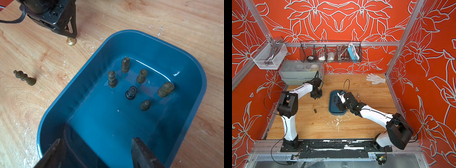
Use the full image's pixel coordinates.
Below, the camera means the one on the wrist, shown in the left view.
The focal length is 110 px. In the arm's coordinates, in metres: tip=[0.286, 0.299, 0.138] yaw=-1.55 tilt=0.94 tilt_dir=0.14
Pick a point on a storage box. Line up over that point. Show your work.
Storage box: pixel (184, 58)
Where the gripper would land: (109, 142)
Offset right in the image: about 0.128 m
Offset up in the image: about 0.111 m
Image right, in the arm's axes = (cos(yaw), sin(yaw)) = (cos(-1.55), sin(-1.55)) = (0.021, -1.000)
Image up, in the arm's axes = (-sin(yaw), cos(yaw)) = (1.000, 0.021)
Move = offset right * image right + offset up * image up = 0.128 * (0.021, -1.000) + 0.111 * (1.000, 0.021) = (0.114, -0.126) m
New position = tip + move = (0.286, 0.299) + (0.114, -0.126) = (0.400, 0.173) m
Length of the move = sqrt(0.114^2 + (-0.126)^2) = 0.170 m
Lined up before moving (within 0.02 m)? 0.170 >= 0.02, so no
